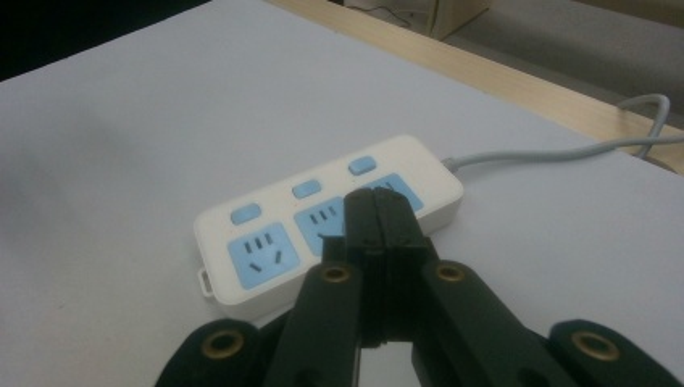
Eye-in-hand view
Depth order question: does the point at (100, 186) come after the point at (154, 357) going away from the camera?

yes

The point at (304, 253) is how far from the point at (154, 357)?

about 10.1cm

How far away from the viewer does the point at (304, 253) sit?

about 19.7cm

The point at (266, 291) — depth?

about 18.5cm

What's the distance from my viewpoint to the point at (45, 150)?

about 30.1cm

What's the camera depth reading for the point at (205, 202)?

about 26.1cm

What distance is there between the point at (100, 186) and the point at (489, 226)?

about 29.5cm

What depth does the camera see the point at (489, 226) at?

about 24.2cm

